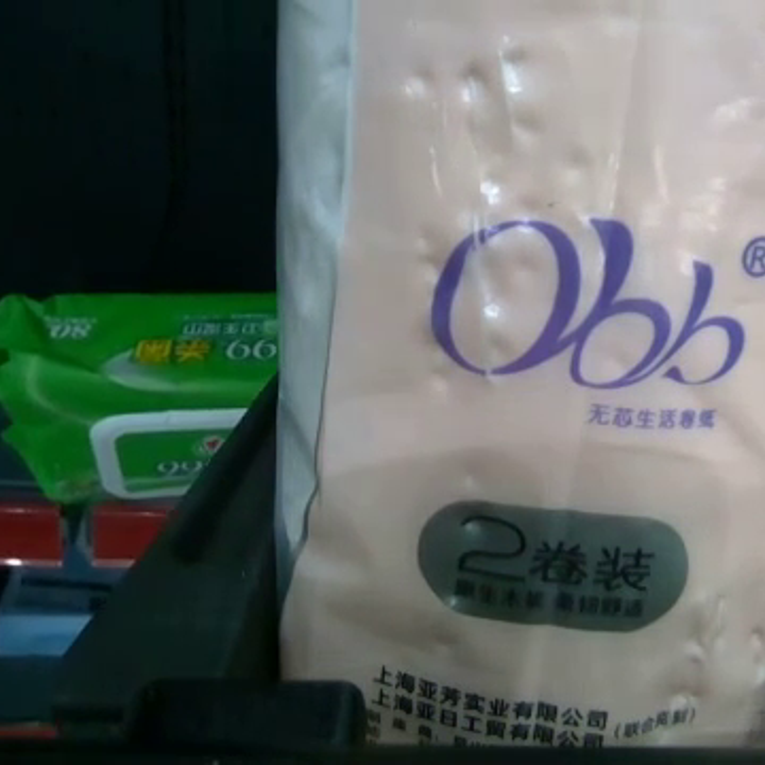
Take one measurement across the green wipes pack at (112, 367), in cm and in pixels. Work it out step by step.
Physical span ≈ 9.7 cm
Endpoints: (112, 295), (114, 493)
Apparent span = √((114 - 112)² + (493 - 295)²) = 198 px
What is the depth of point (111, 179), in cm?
55.1
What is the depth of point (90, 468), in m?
0.33
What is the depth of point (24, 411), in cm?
29.5
